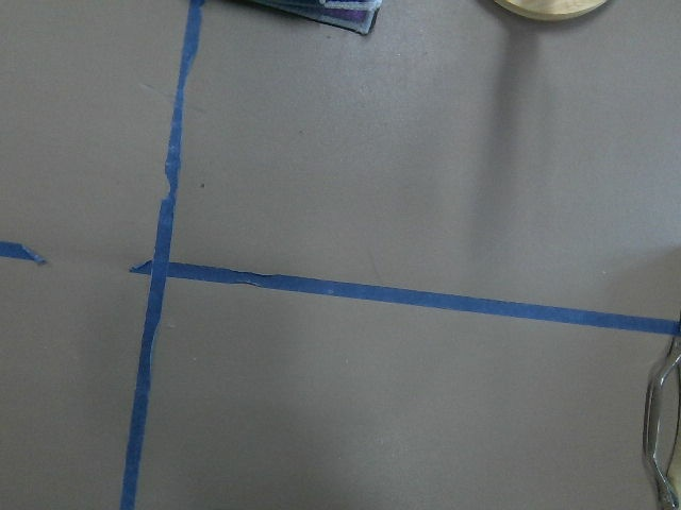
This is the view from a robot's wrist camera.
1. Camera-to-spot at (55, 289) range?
The camera is separated from the spot at (55, 289) by 0.320 m.
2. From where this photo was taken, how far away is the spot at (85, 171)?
From the lens, the spot at (85, 171) is about 0.322 m away.
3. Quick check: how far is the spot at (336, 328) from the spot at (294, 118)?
The vector from the spot at (336, 328) to the spot at (294, 118) has a length of 0.143 m.
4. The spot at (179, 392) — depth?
The spot at (179, 392) lies at roughly 0.322 m from the camera.
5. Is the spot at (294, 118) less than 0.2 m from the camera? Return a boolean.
false
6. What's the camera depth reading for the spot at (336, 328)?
Judging by eye, the spot at (336, 328) is 0.327 m from the camera.
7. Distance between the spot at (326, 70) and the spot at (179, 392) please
The estimated distance from the spot at (179, 392) to the spot at (326, 70) is 0.234 m.
